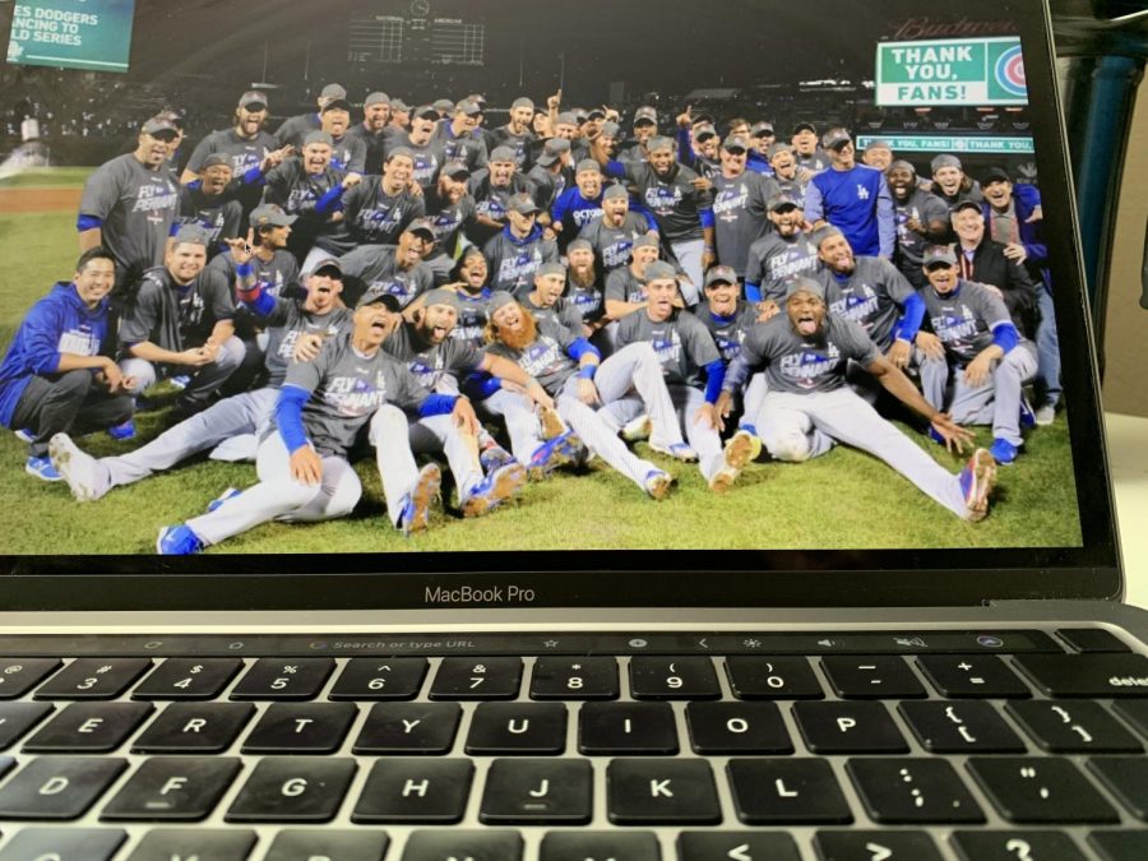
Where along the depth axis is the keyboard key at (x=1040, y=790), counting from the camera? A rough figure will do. Approx. 15 centimeters.
